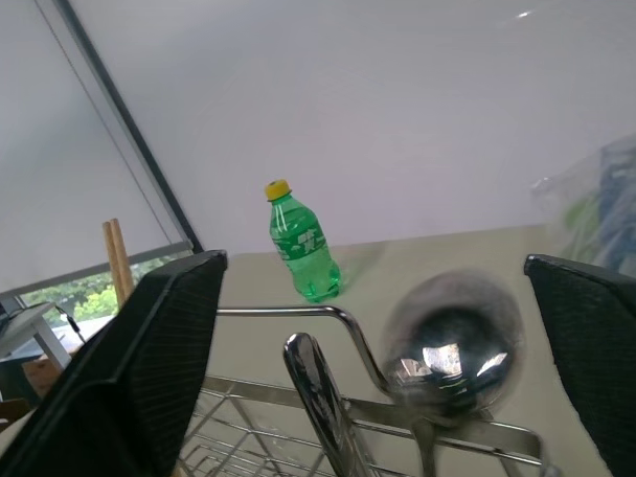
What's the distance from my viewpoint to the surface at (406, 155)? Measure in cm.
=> 64.0
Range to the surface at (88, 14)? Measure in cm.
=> 85.1
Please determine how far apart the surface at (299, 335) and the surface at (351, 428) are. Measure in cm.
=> 3.9
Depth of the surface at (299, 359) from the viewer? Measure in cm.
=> 14.1
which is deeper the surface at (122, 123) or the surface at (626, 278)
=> surface at (122, 123)
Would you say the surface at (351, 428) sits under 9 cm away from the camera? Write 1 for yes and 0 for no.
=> 0
